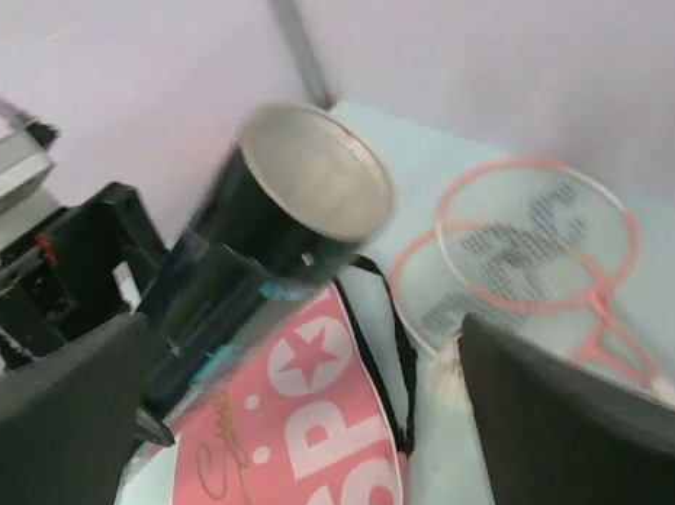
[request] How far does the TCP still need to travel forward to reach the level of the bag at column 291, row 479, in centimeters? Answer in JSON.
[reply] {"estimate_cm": 9.7}
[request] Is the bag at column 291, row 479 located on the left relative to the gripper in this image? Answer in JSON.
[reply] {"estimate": true}
